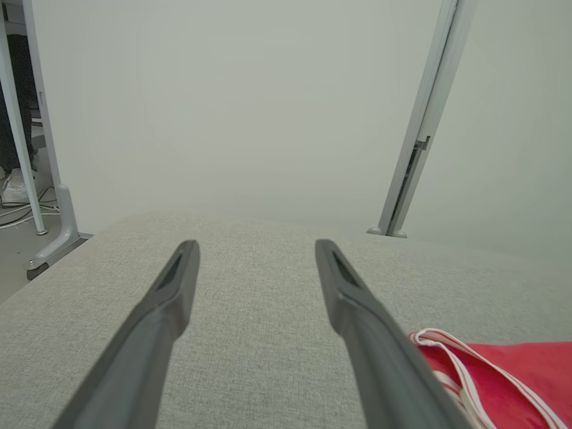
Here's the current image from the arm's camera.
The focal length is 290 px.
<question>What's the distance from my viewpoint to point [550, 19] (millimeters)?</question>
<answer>About 653 millimeters</answer>
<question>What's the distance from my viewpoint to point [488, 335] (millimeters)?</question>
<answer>About 290 millimeters</answer>
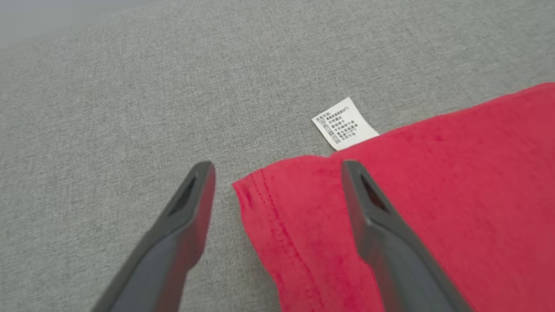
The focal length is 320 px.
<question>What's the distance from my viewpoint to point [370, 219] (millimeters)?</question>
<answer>About 80 millimeters</answer>
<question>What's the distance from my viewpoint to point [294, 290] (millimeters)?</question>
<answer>About 141 millimeters</answer>
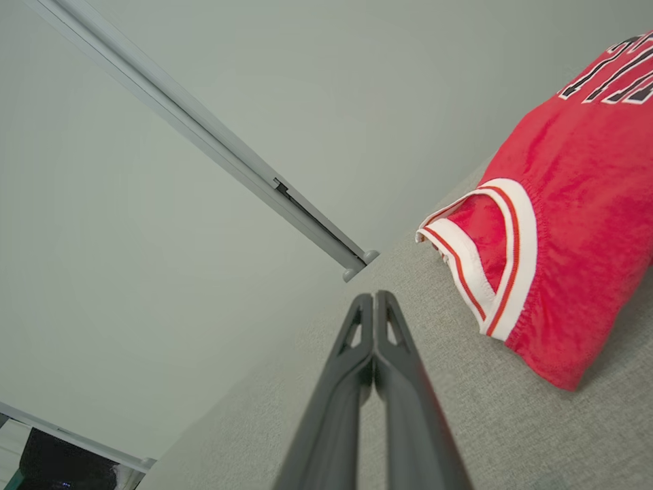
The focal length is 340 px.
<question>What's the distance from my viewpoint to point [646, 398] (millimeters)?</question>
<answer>About 119 millimeters</answer>
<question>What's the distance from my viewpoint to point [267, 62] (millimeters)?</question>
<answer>About 647 millimeters</answer>
